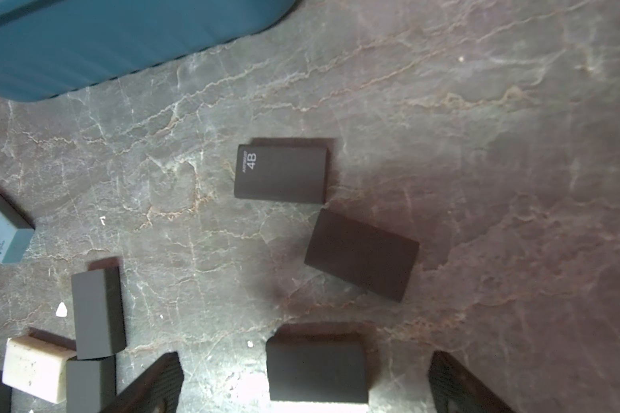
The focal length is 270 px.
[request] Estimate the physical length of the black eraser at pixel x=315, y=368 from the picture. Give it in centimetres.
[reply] approximately 4.5 centimeters
